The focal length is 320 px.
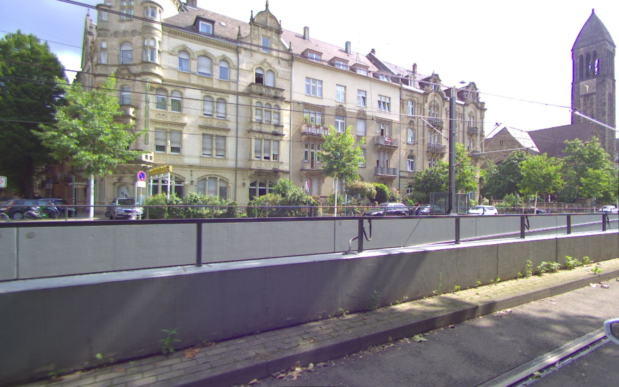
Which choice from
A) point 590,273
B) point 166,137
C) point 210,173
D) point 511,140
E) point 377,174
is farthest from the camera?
point 511,140

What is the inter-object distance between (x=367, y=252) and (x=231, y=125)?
825 inches

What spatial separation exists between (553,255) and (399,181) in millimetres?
36184

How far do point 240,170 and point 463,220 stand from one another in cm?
2039

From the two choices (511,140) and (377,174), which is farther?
(511,140)

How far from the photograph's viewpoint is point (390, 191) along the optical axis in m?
36.3

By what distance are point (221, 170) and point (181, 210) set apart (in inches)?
315

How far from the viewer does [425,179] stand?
1455 inches

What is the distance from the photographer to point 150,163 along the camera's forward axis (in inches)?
1042

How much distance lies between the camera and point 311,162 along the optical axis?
40.8 m

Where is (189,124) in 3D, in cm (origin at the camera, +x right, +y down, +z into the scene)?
(-1092, -615, 2833)

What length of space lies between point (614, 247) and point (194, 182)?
27.5 metres

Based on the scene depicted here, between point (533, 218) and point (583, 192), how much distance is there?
42.5m

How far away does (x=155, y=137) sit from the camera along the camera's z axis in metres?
27.1

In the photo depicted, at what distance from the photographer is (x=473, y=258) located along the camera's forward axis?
5.11 m

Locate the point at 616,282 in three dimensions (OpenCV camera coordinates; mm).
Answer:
(5721, 1554, 5968)

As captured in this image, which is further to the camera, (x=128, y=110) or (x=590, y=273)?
(x=128, y=110)

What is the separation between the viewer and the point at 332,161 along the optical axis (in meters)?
23.8

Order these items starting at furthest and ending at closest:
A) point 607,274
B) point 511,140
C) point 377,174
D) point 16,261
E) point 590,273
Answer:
1. point 511,140
2. point 377,174
3. point 16,261
4. point 607,274
5. point 590,273

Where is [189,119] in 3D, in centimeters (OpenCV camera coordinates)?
(-1092, -652, 2835)

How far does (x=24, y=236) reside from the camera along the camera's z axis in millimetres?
8268

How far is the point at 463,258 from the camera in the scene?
4.98 metres
